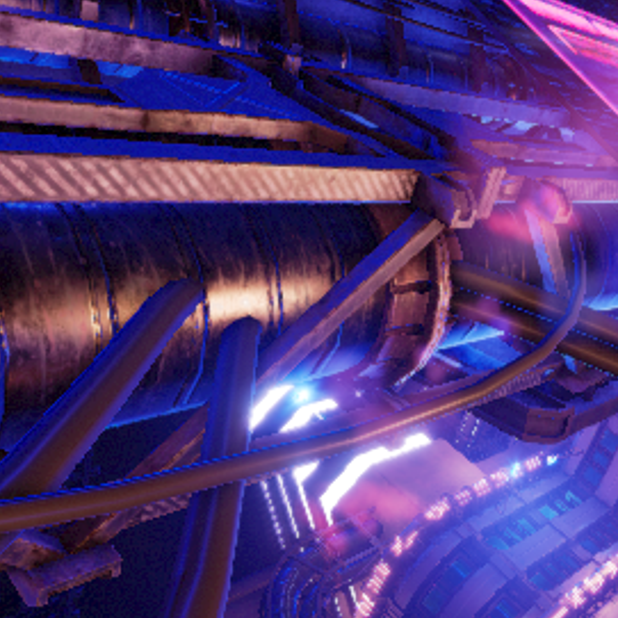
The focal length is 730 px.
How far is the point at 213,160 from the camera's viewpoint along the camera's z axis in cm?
337

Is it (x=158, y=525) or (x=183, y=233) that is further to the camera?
(x=158, y=525)

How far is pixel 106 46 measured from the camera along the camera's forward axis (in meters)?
5.16

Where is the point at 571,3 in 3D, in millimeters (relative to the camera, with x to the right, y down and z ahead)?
(3593, -4146, 9591)

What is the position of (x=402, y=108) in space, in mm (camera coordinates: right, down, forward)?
(795, -1603, 5914)

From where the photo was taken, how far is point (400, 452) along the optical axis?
4225 centimetres

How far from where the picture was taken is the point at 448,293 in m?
4.98

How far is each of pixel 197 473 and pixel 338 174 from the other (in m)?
1.87

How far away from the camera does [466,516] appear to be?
3713 centimetres

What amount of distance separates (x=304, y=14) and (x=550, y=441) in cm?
512

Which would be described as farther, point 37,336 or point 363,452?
point 363,452

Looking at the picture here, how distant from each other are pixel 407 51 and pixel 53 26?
475cm

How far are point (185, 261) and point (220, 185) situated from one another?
673 mm

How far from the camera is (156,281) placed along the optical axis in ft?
12.7

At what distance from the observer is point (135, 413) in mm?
4149

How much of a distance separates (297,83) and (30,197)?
2993 mm

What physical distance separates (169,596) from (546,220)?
3.43m

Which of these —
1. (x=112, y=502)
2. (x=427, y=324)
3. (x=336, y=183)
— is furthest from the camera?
(x=427, y=324)

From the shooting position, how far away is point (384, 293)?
487 cm

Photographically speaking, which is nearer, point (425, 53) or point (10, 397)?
point (10, 397)

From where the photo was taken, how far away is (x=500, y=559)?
33.8 m

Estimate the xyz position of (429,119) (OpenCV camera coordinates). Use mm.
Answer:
(1002, -1503, 5824)

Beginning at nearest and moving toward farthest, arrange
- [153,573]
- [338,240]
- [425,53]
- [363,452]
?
[338,240]
[425,53]
[363,452]
[153,573]
